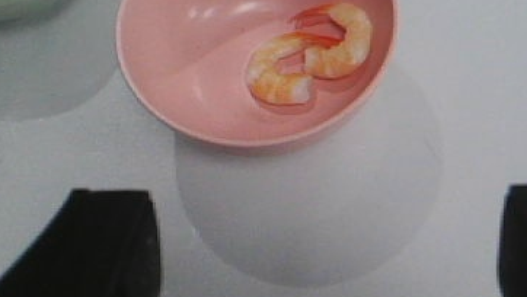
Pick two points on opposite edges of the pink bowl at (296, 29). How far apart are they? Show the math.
True size ~ 13.1 cm
Opposite edges: (117, 29), (395, 29)
Apparent size = 395 - 117 = 278 px
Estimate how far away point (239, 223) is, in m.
0.35
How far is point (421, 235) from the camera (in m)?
0.34
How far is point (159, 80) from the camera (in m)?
0.35
